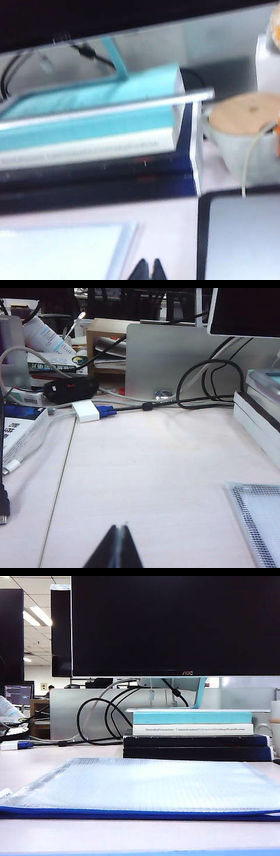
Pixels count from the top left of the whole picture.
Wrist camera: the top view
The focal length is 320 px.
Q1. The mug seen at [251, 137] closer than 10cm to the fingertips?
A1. no

